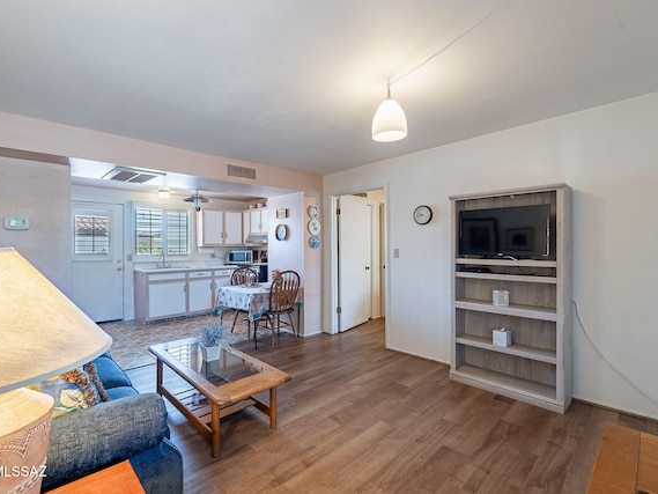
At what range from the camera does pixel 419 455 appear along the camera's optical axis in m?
2.09

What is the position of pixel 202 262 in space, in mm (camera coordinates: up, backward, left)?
(-325, -6790, 2768)

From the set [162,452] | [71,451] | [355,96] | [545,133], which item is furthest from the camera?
[545,133]

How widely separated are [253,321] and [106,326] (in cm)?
293

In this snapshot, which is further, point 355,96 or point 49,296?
point 355,96

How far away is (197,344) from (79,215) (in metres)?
4.11

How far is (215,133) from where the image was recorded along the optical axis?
2.97 meters

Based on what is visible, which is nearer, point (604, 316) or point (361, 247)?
point (604, 316)

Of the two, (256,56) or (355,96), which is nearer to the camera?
(256,56)

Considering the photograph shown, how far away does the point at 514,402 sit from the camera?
280cm

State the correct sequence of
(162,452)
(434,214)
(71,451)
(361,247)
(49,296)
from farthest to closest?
(361,247) > (434,214) > (162,452) > (71,451) > (49,296)

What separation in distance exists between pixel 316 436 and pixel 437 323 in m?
2.03

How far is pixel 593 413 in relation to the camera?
2610mm

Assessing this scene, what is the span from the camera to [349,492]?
1.77m

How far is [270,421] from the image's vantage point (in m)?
2.38

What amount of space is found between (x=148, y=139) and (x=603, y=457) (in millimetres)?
3831

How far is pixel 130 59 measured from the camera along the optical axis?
1808mm

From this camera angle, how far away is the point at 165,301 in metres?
5.50

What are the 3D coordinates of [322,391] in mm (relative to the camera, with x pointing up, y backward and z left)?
(-1344, -2944, 72)

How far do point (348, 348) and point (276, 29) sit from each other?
11.7 ft

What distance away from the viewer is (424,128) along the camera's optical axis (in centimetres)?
306

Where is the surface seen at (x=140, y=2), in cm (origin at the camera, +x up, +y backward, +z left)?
(111, -140, 86)

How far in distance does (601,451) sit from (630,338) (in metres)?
1.96
